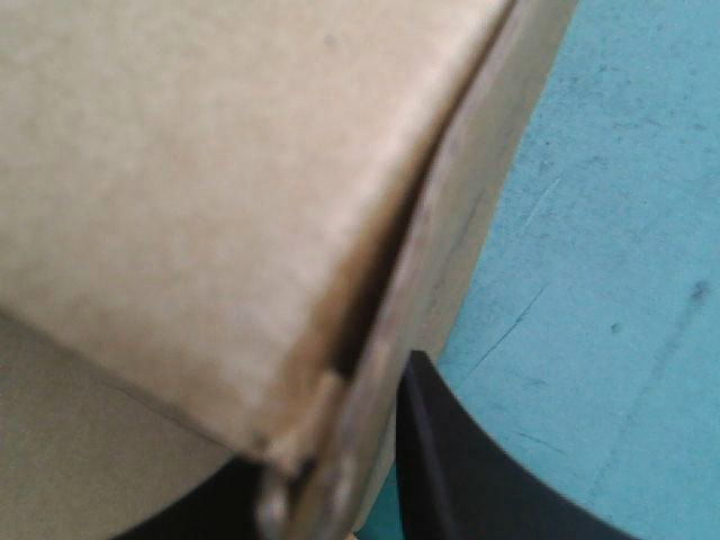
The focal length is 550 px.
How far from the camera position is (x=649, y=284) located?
0.233 m

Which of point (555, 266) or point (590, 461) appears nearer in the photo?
point (590, 461)

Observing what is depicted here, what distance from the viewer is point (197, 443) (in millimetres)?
220

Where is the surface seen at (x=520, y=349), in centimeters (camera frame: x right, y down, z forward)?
(6.6, 4.3, 22.8)

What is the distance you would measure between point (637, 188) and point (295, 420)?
214 mm

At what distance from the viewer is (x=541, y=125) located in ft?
0.858

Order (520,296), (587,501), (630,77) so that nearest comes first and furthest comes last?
1. (587,501)
2. (520,296)
3. (630,77)

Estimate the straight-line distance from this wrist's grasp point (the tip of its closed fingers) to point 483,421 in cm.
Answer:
11.4

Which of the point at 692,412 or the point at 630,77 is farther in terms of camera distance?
the point at 630,77

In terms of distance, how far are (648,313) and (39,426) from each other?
9.85 inches

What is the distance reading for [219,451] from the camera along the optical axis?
0.719ft

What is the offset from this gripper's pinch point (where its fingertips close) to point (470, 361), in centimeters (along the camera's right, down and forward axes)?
(4.4, 1.6, 10.5)

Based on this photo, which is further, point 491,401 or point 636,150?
point 636,150

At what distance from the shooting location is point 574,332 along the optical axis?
228 millimetres

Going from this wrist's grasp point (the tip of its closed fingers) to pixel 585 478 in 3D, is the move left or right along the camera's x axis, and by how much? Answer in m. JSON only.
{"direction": "right", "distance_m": 0.084}

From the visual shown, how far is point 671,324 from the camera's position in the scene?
227 millimetres

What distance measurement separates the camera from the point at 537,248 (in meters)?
0.242

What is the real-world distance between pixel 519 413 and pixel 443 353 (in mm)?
36

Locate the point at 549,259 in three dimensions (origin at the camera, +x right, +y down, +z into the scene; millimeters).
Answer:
(82, 7, 240)

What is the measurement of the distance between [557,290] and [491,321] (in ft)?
0.102

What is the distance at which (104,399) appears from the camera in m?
0.227

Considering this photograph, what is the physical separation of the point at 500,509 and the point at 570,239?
195mm

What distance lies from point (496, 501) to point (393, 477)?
159 mm

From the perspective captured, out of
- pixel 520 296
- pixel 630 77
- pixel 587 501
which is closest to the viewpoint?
pixel 587 501

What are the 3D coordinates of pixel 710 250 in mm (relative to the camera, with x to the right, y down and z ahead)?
(148, 3, 236)

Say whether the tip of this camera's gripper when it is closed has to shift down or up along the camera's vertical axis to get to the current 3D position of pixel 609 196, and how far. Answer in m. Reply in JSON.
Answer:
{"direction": "up", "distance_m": 0.053}

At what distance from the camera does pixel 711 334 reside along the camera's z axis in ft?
0.736
